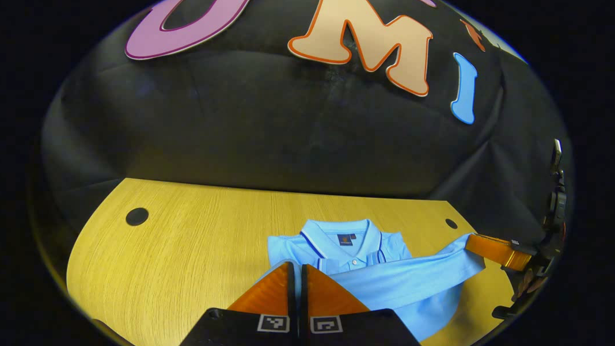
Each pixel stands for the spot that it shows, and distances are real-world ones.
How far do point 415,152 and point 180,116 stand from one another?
1.723 feet

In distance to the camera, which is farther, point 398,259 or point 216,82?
point 398,259

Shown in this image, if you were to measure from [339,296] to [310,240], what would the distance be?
20.9cm

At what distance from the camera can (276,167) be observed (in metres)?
0.355

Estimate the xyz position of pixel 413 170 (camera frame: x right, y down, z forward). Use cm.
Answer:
(28.8, -1.3, 44.4)

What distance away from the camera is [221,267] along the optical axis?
0.201 meters

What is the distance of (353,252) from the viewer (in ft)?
0.929

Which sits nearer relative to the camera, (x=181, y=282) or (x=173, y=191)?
(x=181, y=282)

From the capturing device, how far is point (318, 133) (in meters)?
0.336

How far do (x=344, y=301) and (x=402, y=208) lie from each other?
442 millimetres

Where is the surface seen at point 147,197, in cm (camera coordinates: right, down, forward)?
(-33.0, 4.8, 26.9)

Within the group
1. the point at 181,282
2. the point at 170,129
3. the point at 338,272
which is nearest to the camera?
the point at 181,282

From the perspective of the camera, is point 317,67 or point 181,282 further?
point 317,67

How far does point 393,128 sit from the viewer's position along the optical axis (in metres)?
0.363

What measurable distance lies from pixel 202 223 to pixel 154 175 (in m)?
0.181

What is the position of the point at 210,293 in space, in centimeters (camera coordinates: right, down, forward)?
(-12.2, 16.8, 15.9)

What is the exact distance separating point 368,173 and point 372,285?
297mm

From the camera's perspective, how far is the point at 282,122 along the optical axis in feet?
1.008

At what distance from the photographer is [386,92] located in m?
0.312

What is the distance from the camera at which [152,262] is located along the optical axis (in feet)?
0.530

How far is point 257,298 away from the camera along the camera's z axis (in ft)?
0.253

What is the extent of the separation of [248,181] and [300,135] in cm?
14.6

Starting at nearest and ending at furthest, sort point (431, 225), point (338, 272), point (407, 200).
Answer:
point (338, 272) → point (431, 225) → point (407, 200)
